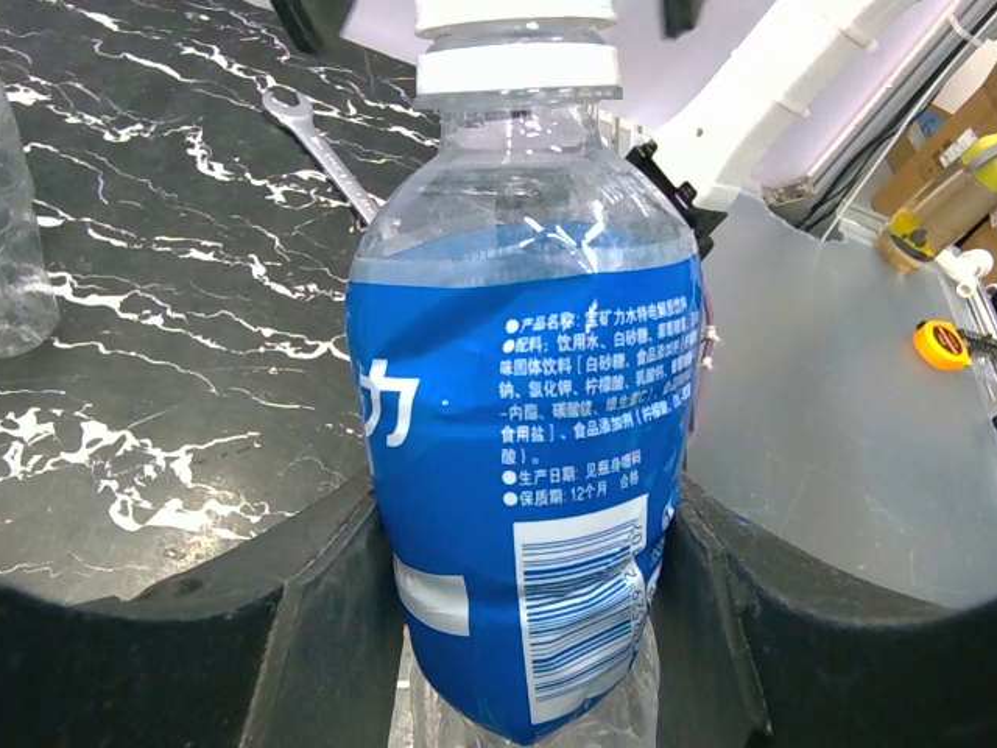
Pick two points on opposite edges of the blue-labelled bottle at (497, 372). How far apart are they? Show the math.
True span ≈ 4.9 cm
Edges: (354, 372), (694, 372)
Span in the image = 694 − 354 = 340 px
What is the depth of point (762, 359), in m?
0.643
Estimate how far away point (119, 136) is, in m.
0.514
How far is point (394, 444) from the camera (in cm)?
9.5
